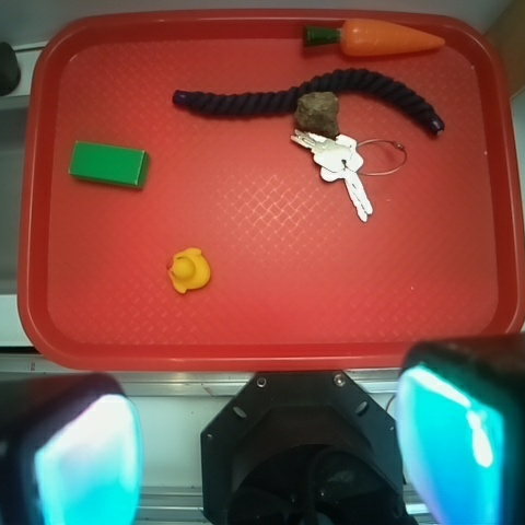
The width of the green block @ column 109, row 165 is 30 mm.
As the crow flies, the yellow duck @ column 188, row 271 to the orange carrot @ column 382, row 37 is 250 mm.
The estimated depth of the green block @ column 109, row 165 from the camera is 277 mm.
